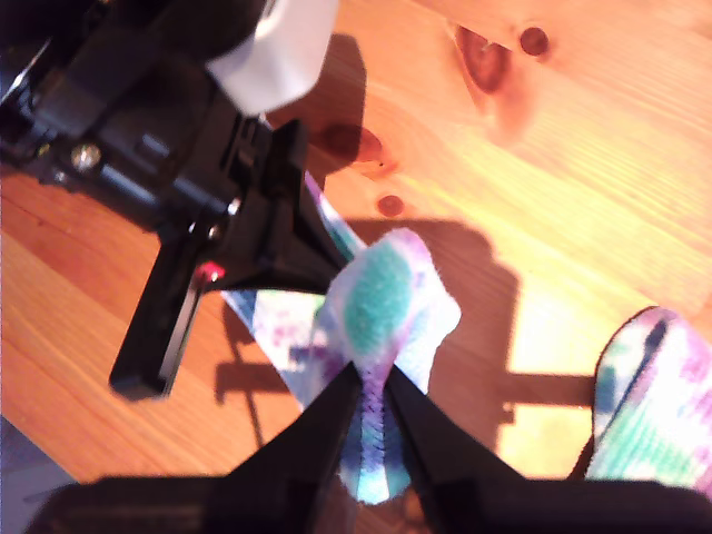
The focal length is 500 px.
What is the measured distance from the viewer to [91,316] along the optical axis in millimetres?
293

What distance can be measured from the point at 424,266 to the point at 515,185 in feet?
0.484

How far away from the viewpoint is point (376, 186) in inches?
10.61

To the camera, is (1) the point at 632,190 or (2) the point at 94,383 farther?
(2) the point at 94,383

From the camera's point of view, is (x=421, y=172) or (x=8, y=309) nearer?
(x=421, y=172)

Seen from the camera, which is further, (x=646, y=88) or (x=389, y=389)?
(x=646, y=88)

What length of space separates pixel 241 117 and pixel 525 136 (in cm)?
14.4

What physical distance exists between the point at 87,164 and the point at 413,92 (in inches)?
6.72

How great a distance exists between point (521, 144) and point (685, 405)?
0.140 metres

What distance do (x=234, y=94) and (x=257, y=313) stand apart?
15.3cm

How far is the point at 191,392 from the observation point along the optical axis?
0.277 metres

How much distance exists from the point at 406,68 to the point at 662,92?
0.415 feet

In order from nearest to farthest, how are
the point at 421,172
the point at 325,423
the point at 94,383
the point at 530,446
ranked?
the point at 325,423
the point at 530,446
the point at 421,172
the point at 94,383

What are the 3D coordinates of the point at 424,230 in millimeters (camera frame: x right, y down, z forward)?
(32, -19, 262)

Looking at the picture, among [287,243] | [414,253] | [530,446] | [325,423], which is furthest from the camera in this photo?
[530,446]

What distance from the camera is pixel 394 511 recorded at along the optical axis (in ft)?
0.818

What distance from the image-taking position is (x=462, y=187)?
26.1cm

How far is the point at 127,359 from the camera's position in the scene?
154mm

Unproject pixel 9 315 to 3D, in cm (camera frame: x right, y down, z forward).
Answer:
(-21.0, 2.9, 30.3)

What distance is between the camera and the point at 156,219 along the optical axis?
0.177 meters

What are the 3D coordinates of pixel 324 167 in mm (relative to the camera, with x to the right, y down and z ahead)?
(-21, -54, 276)

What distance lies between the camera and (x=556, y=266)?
0.248m

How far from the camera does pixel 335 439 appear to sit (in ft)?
0.291
